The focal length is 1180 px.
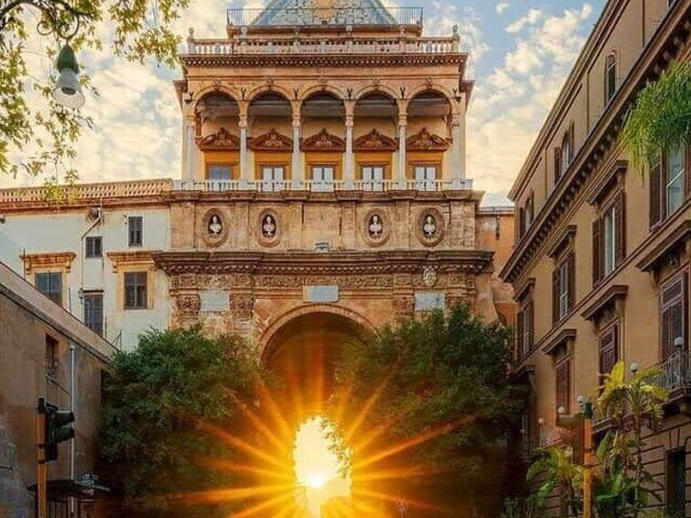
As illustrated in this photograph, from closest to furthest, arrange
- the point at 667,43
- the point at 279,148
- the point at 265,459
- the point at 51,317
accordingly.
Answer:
the point at 667,43 → the point at 51,317 → the point at 265,459 → the point at 279,148

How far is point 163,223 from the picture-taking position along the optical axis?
48055 mm

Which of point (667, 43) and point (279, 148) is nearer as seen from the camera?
point (667, 43)

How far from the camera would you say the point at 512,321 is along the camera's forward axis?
1923 inches

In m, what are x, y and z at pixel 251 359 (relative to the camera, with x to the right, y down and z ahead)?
(-3.33, 3.59, 42.05)

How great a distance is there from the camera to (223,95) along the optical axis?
1963 inches

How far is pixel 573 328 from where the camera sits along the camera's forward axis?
29.4m

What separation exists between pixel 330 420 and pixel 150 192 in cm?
1308

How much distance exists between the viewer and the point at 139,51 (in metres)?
14.0

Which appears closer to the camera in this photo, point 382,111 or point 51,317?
point 51,317

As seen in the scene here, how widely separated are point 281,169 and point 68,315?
804 inches

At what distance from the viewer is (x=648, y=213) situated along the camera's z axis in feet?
73.6

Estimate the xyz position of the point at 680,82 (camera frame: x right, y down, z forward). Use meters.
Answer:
(4.16, -2.20, 14.76)

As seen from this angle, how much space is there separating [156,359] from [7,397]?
40.1ft

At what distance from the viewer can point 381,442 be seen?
39.5 metres

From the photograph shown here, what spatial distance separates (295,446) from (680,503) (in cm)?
3213

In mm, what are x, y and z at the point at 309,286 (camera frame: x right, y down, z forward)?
(-1455, 1119, 48078)

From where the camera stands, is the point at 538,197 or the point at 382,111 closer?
the point at 538,197

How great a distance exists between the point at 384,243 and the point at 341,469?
35.8 feet

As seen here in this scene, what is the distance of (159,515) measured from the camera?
38.0 metres

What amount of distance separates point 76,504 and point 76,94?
19965 millimetres

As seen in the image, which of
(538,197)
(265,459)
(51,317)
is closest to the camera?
(51,317)

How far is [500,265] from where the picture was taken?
161 ft
